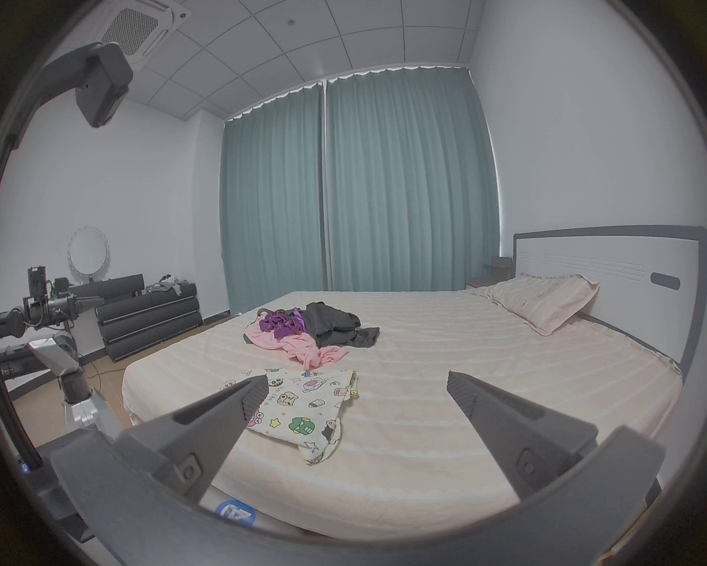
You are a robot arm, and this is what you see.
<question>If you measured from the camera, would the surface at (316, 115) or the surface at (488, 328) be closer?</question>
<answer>The surface at (488, 328)</answer>
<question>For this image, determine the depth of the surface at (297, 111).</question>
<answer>1.75 m</answer>
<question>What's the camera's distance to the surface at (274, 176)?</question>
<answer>1.96 m</answer>
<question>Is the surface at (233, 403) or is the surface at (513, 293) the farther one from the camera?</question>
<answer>The surface at (513, 293)</answer>
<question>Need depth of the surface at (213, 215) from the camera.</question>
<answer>2.11 m</answer>
